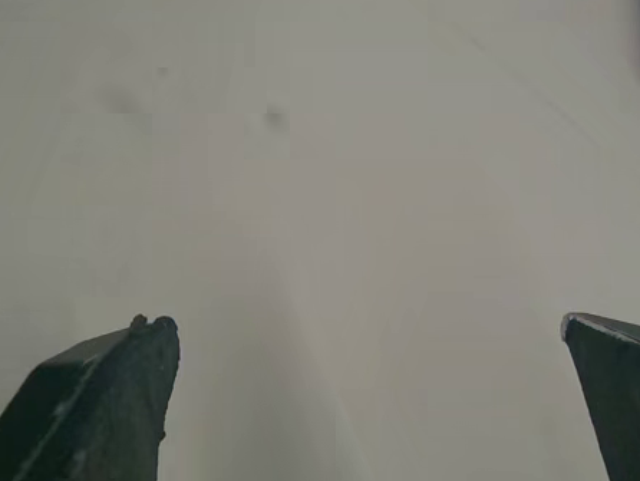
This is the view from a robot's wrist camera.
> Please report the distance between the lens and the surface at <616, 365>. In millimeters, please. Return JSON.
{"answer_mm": 81}
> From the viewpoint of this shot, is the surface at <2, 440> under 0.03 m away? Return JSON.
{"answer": false}
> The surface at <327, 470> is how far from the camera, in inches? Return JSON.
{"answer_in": 5.3}
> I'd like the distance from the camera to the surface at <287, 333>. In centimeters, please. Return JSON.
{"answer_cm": 15.1}
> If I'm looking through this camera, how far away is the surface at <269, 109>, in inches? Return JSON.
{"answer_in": 7.7}
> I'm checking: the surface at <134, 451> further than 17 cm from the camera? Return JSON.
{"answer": false}
